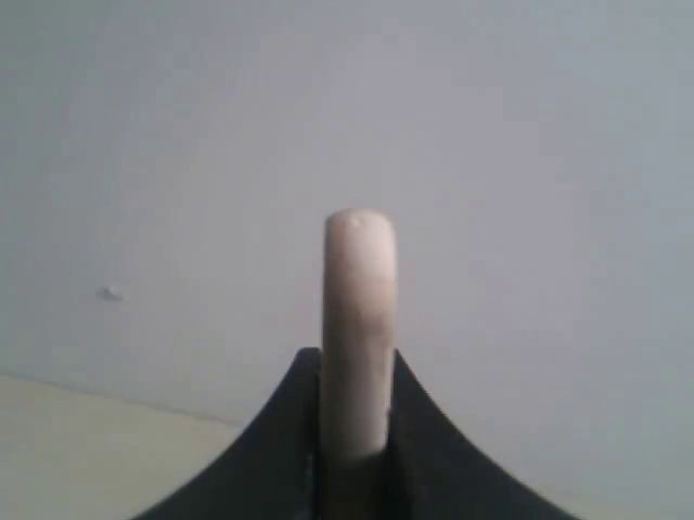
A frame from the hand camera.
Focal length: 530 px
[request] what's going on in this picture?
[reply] a pale, round-ended rod stands upright between dark gripper fingers, with a plain greyish wall-like surface behind it.
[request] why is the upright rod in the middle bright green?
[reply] it isn't green, it's a pale pinkish beige.
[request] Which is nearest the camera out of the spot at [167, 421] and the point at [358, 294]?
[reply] The point at [358, 294]
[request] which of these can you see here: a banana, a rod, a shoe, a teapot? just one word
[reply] rod
